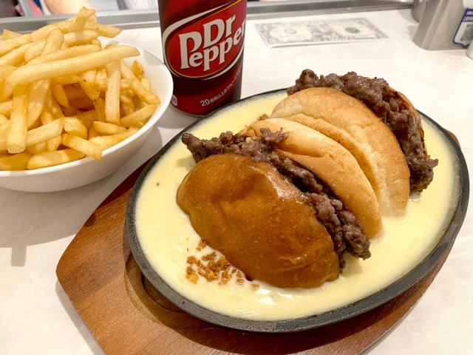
> Need depth of the cast iron serving pan from the camera. Give it in m.
0.361m.
> Need depth of the french fry at pixel (69, 66) from the camera. Give it in m.
0.425m.
> Need depth of the spot at pixel (291, 270) from the camera. Give it in m.
0.372m.
> Need depth of the spot at pixel (96, 288) from the camera. Give it in m.
0.399m.
> Need depth of the spot at pixel (83, 207) from the camera. Give it in m.
0.474m.
> Need depth of the spot at pixel (356, 115) from the camera. Give it in m.
0.404m.
